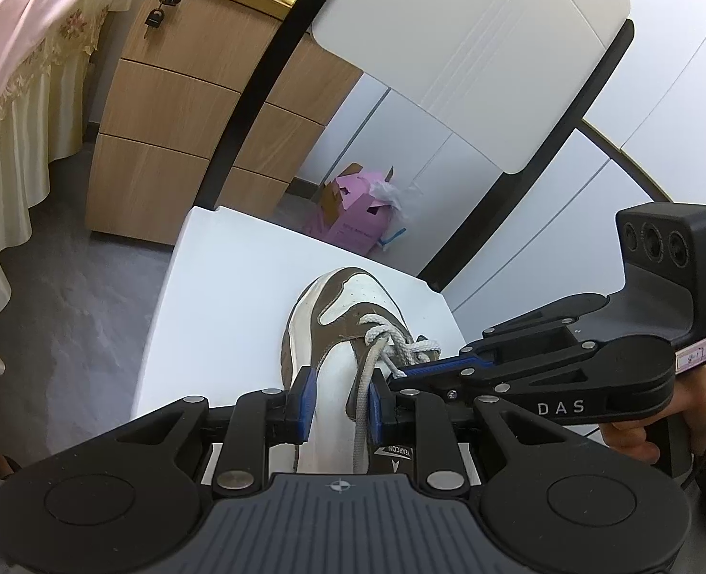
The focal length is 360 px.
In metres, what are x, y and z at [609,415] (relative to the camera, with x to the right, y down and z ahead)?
(0.103, 0.051, 0.109)

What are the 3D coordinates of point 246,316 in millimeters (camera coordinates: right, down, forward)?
(-82, 23, 266)

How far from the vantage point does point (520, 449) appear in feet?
0.216

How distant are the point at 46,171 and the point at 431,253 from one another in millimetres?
818

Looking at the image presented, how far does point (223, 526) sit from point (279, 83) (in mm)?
624

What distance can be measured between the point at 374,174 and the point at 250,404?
89.9 cm

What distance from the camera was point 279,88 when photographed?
0.535 m

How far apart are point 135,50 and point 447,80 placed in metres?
0.464

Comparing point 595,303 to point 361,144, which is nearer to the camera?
point 595,303

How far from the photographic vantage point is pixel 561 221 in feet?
1.856

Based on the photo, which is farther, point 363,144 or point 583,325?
point 363,144

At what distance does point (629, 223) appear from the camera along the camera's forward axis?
164 mm

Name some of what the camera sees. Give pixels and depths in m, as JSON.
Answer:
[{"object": "white chair", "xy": [463, 57], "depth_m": 0.285}, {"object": "wooden drawer chest", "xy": [163, 114], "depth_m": 0.492}]

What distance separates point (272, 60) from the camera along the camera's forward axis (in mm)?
249

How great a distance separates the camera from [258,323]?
27.0 centimetres

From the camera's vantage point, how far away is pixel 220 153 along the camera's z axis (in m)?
0.295

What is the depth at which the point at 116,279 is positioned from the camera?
628 millimetres

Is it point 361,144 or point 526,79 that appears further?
point 361,144
